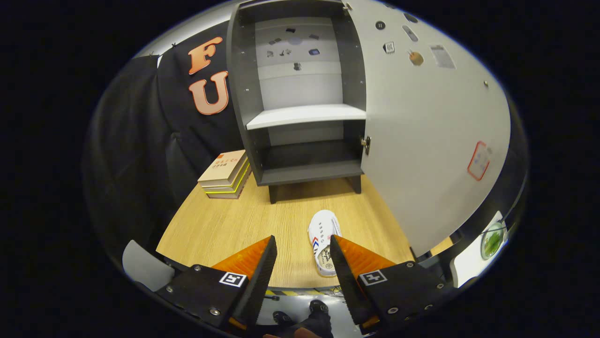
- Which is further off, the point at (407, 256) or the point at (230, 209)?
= point at (230, 209)
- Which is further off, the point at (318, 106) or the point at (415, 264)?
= point at (318, 106)
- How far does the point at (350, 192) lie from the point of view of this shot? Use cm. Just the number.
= 53.0
